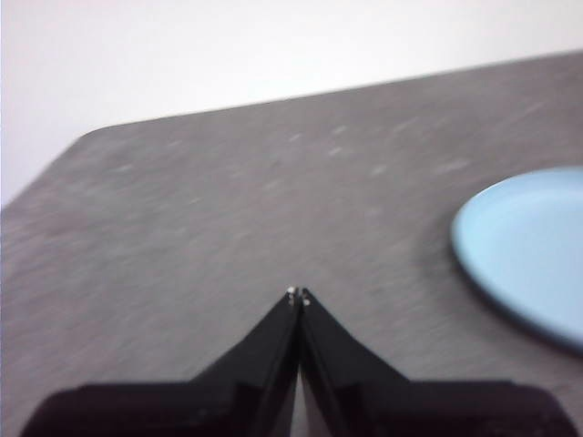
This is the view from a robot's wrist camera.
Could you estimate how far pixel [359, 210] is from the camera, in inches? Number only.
16.0
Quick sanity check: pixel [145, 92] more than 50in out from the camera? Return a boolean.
false
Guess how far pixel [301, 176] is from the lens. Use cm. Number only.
48.6
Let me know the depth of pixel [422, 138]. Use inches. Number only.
20.9
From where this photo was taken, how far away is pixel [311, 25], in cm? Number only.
69.0
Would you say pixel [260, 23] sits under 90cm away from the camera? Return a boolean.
true
